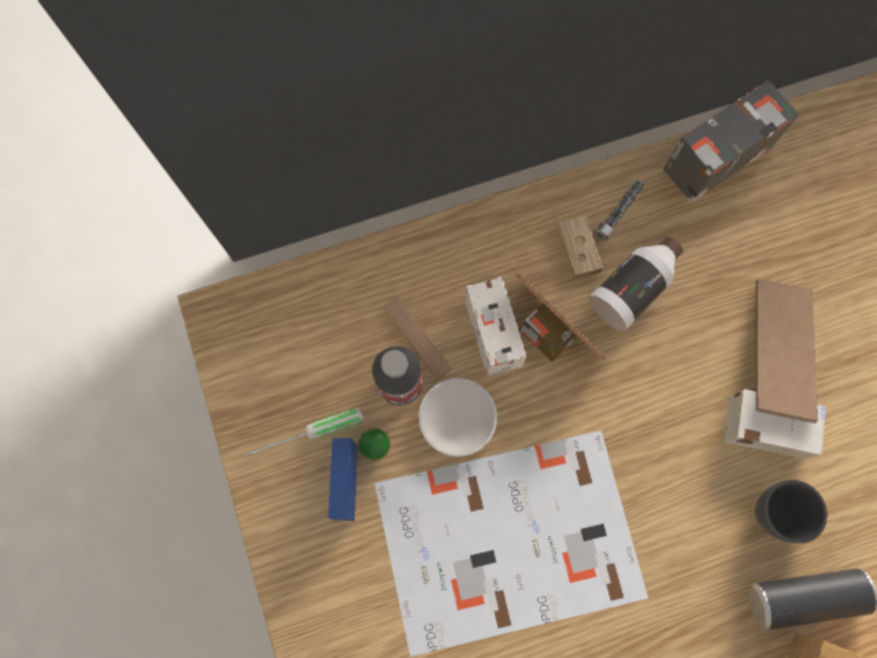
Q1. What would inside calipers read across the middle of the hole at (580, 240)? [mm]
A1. Roughly 14mm

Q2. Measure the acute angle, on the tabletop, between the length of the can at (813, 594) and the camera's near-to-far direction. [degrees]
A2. Roughly 83°

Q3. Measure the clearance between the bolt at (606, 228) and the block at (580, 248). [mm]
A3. Roughly 6mm

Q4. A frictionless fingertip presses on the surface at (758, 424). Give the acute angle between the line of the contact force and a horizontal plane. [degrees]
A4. Roughly 90°

